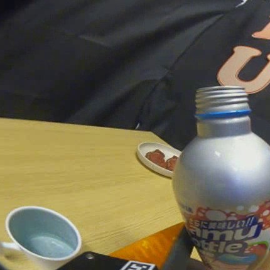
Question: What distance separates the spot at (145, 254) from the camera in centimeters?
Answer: 9.7 centimetres

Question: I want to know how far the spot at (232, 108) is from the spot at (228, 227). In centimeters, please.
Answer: 7.0 centimetres

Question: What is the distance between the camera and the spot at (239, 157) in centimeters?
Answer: 8.4 centimetres

